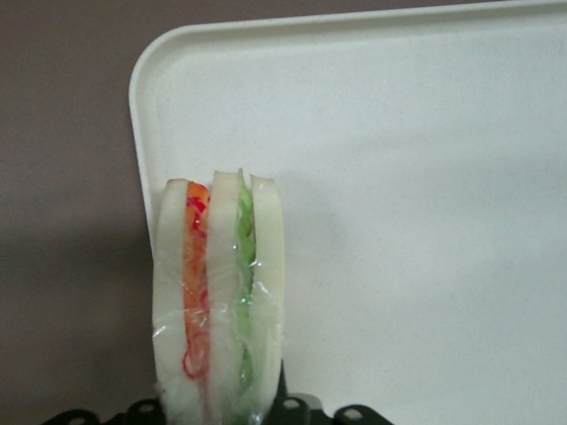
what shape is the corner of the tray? rounded
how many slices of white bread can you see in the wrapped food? three slices
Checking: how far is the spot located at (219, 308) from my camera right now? Relative to the camera, the spot located at (219, 308) sits at a depth of 12.4 cm.
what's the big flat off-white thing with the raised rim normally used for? it's a tray, used for carrying or holding food and other items.
